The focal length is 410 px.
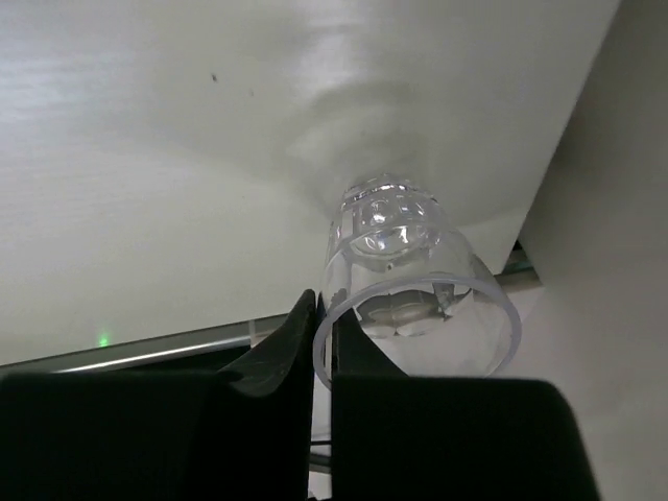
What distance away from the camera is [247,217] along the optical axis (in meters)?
0.181

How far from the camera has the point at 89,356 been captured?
0.238m

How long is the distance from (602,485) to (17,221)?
0.332 m

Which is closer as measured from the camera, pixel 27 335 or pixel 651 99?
pixel 651 99

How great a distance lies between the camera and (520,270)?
26.8 cm

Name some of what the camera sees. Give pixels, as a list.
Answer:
- small clear cup (402, 271)

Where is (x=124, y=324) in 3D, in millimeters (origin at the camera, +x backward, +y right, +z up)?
(-223, -120, -42)

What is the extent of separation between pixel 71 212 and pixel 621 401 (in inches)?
10.83

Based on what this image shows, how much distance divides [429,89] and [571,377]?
0.207 m

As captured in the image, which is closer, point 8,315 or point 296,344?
point 296,344

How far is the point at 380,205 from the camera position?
16.1 centimetres

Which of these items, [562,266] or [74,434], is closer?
[74,434]

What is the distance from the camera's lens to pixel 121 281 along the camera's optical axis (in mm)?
196

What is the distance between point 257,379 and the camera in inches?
2.85

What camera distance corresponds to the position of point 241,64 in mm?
130

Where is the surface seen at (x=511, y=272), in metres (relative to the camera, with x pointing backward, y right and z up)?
(-0.269, 0.111, -0.017)

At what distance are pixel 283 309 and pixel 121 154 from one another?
126 millimetres

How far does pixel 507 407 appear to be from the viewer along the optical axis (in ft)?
0.104
